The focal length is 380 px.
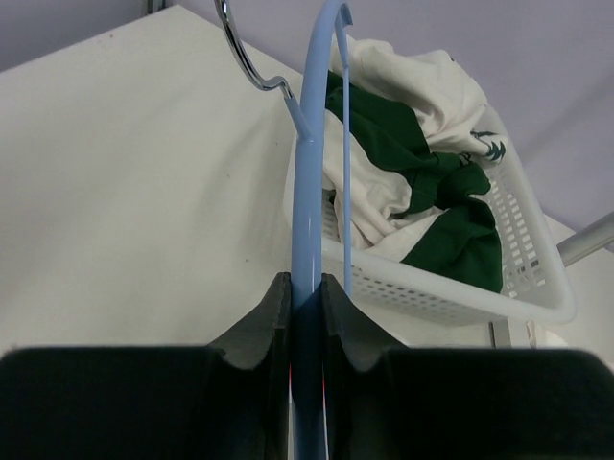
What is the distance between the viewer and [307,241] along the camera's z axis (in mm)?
130

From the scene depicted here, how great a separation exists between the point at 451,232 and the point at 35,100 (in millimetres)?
426

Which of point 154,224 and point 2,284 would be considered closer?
point 2,284

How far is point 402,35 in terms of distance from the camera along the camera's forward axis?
1.672 ft

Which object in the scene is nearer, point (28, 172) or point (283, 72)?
point (28, 172)

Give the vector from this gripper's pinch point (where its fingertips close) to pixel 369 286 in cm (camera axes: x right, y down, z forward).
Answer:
(5.2, 2.5, 17.2)

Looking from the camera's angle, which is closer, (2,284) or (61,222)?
(2,284)

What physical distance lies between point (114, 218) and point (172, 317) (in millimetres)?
104

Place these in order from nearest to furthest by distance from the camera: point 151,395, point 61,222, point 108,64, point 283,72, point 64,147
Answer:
point 151,395 → point 61,222 → point 64,147 → point 108,64 → point 283,72

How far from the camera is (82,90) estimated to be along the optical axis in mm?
397

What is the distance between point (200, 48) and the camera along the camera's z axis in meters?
0.529

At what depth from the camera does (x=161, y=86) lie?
17.63 inches

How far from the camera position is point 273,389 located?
65 mm

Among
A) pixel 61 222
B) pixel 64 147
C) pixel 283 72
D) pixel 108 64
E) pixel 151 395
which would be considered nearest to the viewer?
pixel 151 395

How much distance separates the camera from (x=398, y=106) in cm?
36.5

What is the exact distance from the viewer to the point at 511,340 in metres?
0.377

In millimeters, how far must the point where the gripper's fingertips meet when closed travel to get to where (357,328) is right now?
60

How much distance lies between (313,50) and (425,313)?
0.277 meters

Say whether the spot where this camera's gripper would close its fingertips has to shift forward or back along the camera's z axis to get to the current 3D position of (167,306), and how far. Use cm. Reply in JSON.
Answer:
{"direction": "forward", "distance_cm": 14.4}

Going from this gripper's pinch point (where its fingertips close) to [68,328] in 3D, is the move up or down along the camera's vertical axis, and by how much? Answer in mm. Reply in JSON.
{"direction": "down", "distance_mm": 46}

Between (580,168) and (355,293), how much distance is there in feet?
1.416

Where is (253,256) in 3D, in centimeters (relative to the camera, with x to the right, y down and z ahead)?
(-5.3, 2.1, 35.2)

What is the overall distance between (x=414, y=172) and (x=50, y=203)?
32.3cm

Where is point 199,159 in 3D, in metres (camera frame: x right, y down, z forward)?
(-0.119, -0.079, 0.399)

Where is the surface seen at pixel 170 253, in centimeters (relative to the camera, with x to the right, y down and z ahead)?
(-12.0, 1.7, 32.1)

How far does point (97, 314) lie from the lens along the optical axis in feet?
0.885

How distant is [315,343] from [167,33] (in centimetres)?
55.3
